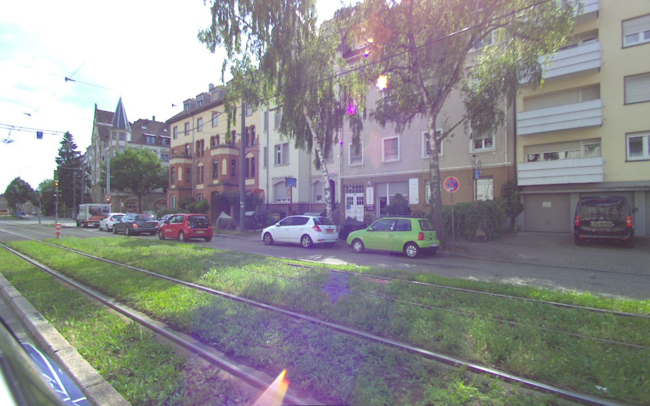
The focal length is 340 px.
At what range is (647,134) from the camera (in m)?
16.4

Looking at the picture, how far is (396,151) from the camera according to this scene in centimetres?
2541

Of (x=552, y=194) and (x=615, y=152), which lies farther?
(x=552, y=194)

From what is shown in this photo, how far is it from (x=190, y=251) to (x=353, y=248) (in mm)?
6144

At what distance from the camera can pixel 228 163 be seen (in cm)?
3784

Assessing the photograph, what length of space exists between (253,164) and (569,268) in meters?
31.7

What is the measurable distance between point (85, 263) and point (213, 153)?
100 feet

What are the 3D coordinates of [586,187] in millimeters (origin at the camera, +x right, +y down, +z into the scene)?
(13746, -691, 17392)

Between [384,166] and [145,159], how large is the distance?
161 ft

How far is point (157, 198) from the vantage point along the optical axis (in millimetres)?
75039

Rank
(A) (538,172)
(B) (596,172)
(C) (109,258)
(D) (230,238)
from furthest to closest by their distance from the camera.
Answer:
(D) (230,238)
(A) (538,172)
(B) (596,172)
(C) (109,258)

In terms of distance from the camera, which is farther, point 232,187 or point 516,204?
point 232,187

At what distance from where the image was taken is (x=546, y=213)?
19238 millimetres

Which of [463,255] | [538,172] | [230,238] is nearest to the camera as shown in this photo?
[463,255]

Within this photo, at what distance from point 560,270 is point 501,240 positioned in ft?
22.5

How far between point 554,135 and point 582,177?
291 centimetres

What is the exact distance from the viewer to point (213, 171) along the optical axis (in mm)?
38961

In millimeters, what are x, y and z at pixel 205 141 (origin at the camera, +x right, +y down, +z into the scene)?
(-14800, -7538, 43718)

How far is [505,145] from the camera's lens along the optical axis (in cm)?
2032

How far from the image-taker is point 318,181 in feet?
99.2

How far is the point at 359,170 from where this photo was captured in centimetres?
2738

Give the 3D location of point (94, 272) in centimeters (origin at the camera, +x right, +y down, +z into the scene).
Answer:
(-553, 169, 830)

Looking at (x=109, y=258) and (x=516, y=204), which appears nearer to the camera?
(x=109, y=258)
